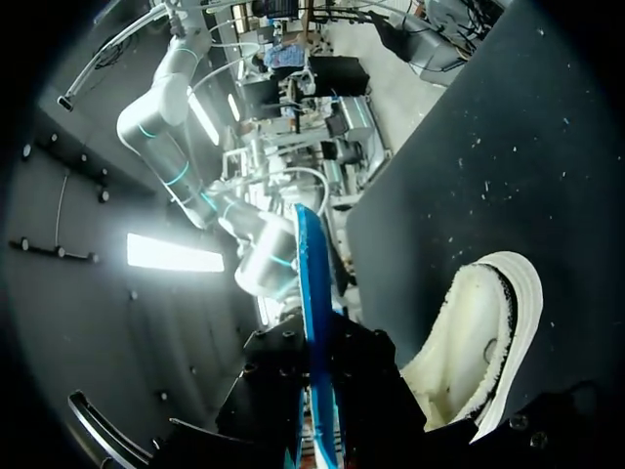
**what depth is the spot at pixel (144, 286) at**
About 193.7 centimeters

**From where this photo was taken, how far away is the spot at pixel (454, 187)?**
About 16.7 centimeters

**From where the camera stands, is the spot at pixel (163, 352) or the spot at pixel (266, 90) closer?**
The spot at pixel (266, 90)

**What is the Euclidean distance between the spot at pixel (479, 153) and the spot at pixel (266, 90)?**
About 215.4 centimeters

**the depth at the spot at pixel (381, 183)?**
About 34.3 centimeters

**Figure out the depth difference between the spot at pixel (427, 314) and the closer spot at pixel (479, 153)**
About 12.8 centimeters

